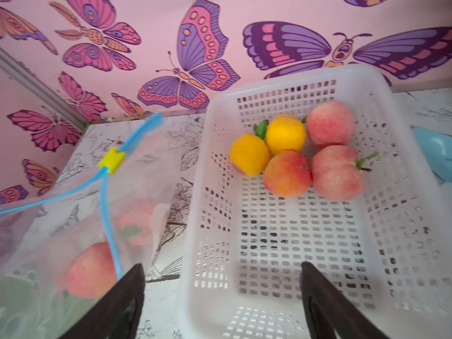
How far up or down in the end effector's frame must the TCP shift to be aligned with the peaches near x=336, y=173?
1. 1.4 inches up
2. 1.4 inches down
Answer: 2
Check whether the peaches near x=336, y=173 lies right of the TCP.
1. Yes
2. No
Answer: 1
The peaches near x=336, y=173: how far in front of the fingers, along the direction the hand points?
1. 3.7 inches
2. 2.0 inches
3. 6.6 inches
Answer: 3
